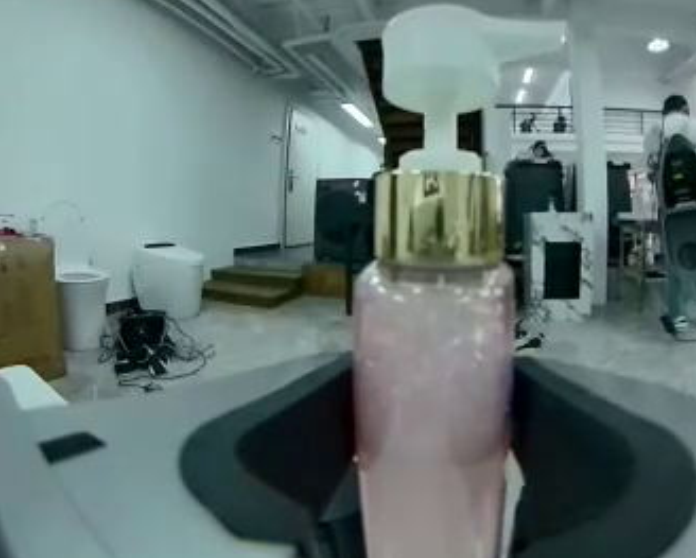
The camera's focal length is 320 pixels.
Which object has the greater depth, pixel 527,287 or pixel 179,225?
A: pixel 527,287
B: pixel 179,225
B
Which object has the greater depth, pixel 225,257 or pixel 370,130?
A: pixel 370,130
B: pixel 225,257
A
Which object has the greater depth, pixel 317,211 or pixel 607,242?
A: pixel 317,211
B: pixel 607,242
A
In this picture, how far from the camera is pixel 281,60?
A: 10.6 feet
B: 27.8 feet
C: 17.2 feet
A
Pixel 225,257 and pixel 370,130: distance?
A: 3.7 feet
B: 11.1 feet
C: 6.4 feet
B
